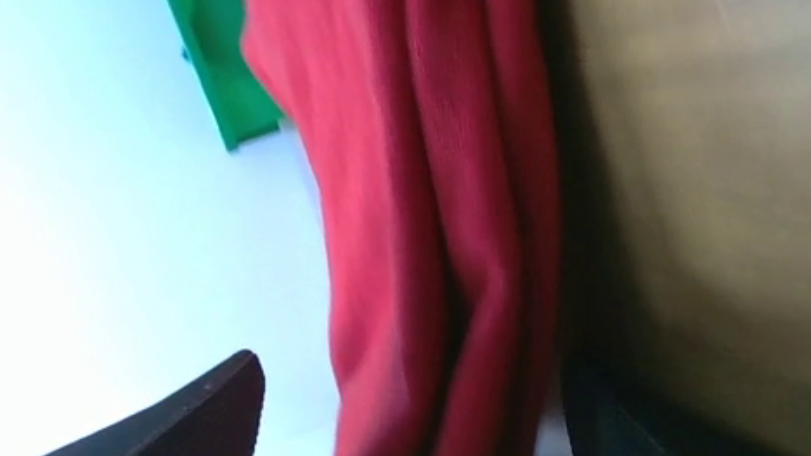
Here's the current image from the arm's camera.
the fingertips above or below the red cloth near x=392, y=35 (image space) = Below.
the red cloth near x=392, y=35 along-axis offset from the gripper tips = 1 cm.
